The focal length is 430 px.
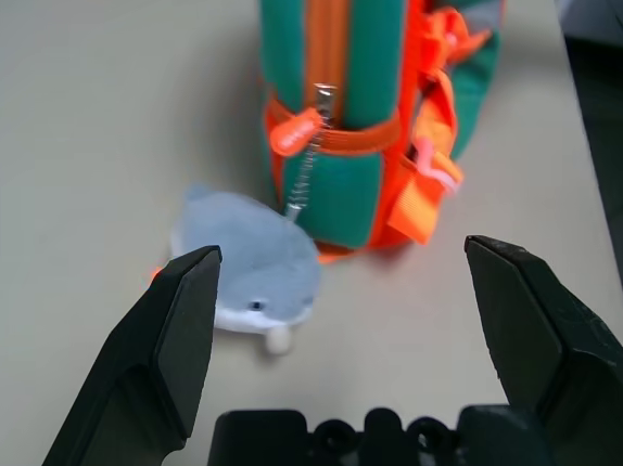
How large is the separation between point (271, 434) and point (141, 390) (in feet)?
0.10

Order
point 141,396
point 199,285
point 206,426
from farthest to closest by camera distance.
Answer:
1. point 206,426
2. point 199,285
3. point 141,396

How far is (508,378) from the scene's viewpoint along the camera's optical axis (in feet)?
0.31

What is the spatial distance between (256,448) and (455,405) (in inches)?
7.86

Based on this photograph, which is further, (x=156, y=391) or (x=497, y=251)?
(x=497, y=251)

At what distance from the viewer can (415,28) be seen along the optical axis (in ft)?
0.65

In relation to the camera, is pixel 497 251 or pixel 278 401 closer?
pixel 497 251

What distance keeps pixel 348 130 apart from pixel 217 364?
137mm

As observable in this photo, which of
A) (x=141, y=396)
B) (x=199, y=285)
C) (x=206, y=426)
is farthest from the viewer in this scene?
(x=206, y=426)

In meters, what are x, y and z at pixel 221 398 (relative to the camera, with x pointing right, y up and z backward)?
(-0.045, -0.083, -0.214)

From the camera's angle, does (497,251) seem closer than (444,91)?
Yes

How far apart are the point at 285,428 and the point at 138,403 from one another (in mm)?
32

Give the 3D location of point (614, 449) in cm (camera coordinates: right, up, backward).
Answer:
(4.8, -3.4, -6.7)

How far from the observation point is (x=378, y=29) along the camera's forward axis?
0.575ft

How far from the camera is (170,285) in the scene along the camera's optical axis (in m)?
0.10

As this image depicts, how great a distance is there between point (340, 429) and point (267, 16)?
0.577 feet

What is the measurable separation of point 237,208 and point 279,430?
6.45 inches

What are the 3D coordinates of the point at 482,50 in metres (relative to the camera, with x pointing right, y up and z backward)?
(0.107, 0.114, -0.268)

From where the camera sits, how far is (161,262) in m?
0.26

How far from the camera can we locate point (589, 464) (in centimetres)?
7.1

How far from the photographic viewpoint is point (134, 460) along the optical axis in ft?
0.24

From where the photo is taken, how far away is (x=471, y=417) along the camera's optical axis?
6.1 cm

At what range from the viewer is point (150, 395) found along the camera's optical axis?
78 mm
